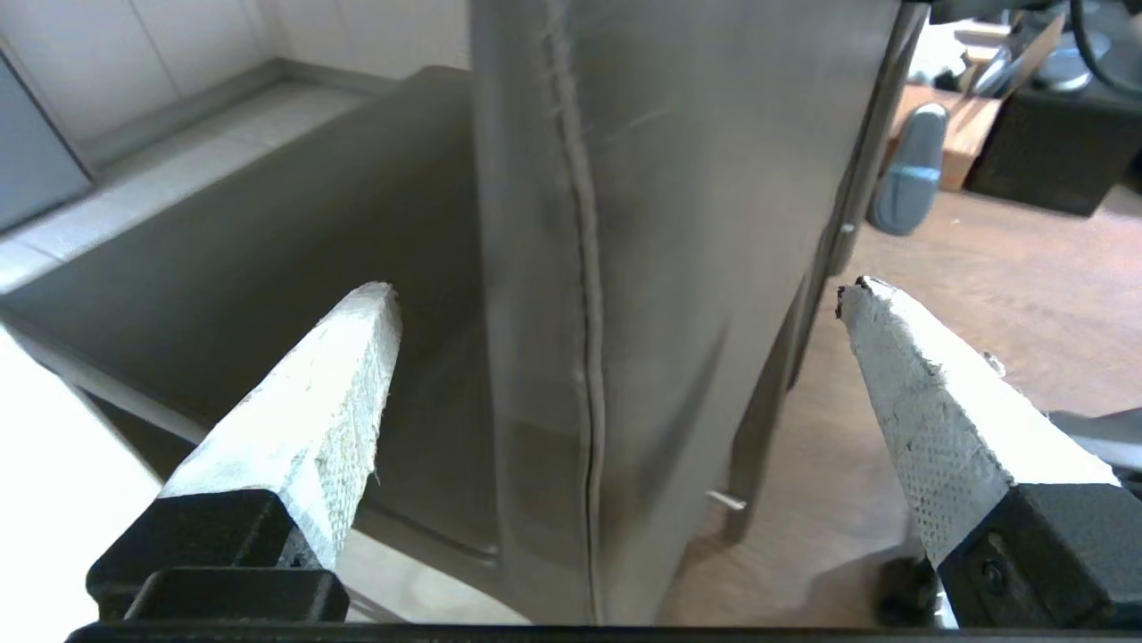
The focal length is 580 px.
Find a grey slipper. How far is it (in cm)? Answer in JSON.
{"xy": [910, 184], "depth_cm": 126.9}
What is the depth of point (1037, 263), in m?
1.26
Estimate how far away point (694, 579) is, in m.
0.78
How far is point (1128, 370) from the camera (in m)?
1.03
